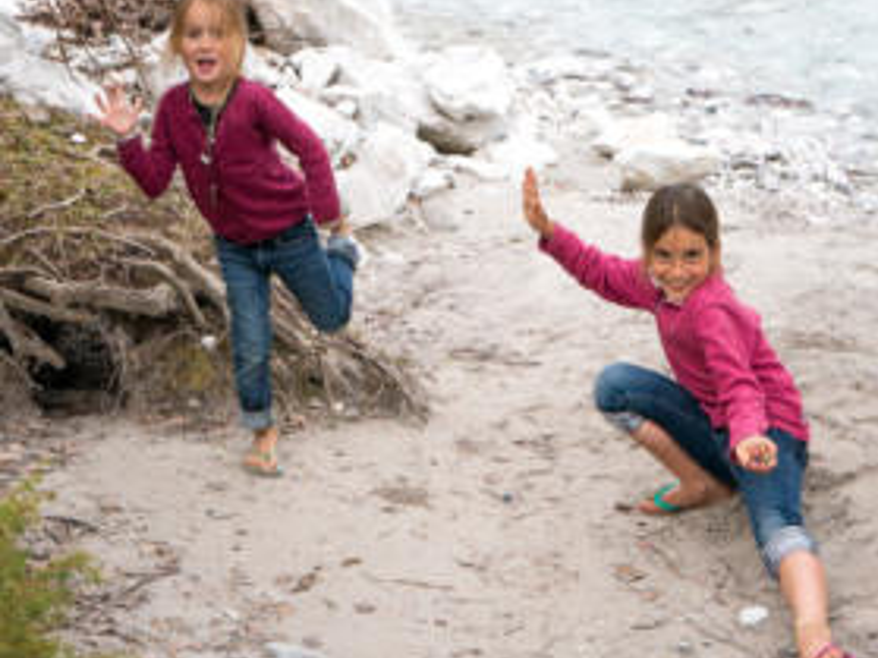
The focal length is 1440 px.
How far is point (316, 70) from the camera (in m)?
8.281
